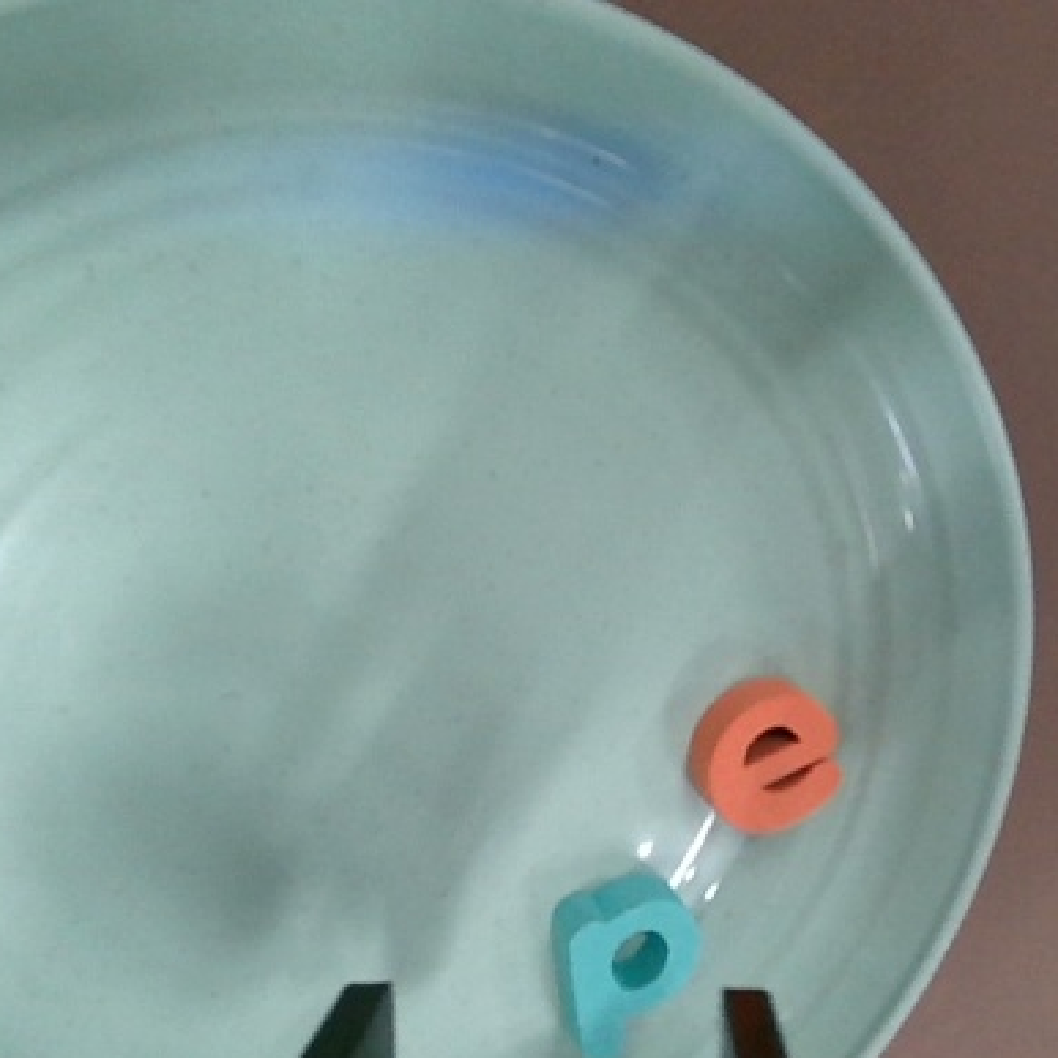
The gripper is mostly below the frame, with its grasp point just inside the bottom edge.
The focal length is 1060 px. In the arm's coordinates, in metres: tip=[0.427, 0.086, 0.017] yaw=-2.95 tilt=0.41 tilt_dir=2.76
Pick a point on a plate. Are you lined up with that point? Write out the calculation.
Plate: at (313, 422)
Going straight down, the gripper lands at: (526, 970)
Gap right in the picture ≈ -0.026 m
Gap up in the picture ≈ 0.094 m
Picture right, in the arm's axes = (cos(yaw), sin(yaw)) = (cos(-2.95), sin(-2.95)) = (-0.982, -0.190)
Picture up, in the arm's axes = (-sin(yaw), cos(yaw)) = (0.190, -0.982)
Move = gap right × picture right + gap up × picture up = -0.026 × (-0.982, -0.190) + 0.094 × (0.190, -0.982) = (0.043, -0.087) m
Target = tip + move = (0.427, 0.086) + (0.043, -0.087) = (0.470, -0.001) m
Length of the move = √(0.043² + (-0.087)²) = 0.097 m
Lined up (within 0.02 m)? 0.097 ≥ 0.02, so no
